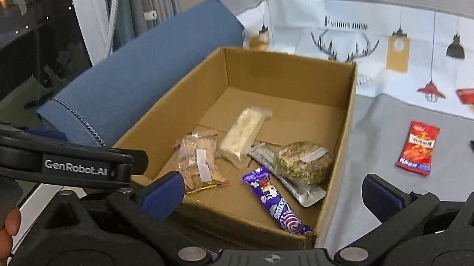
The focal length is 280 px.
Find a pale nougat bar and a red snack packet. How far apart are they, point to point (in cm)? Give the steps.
Pale nougat bar: at (245, 132), depth: about 45.0 cm
Red snack packet: at (418, 147), depth: about 45.7 cm
Offset across the image: about 31.6 cm
Depth offset = 45.7 - 45.0 = 0.7 cm
Total distance = sqrt(offset across the image^2 + depth offset^2) = sqrt(31.6^2 + 0.7^2) = 31.6 cm
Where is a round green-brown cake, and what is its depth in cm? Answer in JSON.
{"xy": [306, 158], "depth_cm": 38.5}
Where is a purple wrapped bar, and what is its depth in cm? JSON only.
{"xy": [276, 204], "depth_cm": 33.6}
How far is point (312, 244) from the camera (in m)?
0.23
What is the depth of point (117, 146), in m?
0.33
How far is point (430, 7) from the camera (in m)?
0.61
